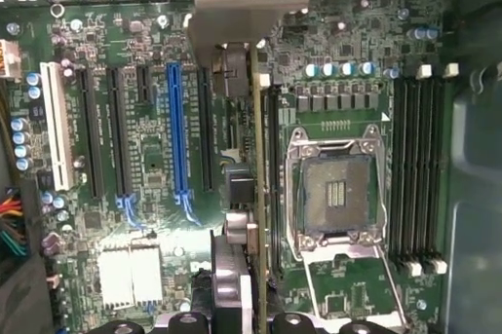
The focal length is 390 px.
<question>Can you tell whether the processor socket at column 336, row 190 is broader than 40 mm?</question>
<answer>yep</answer>
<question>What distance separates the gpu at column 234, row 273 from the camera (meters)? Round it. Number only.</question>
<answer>0.12</answer>
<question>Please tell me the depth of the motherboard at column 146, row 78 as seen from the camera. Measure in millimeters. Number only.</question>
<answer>256</answer>
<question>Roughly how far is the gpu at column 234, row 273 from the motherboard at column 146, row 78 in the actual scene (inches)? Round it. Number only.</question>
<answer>7</answer>
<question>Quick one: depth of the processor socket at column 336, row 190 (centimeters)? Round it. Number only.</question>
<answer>29</answer>
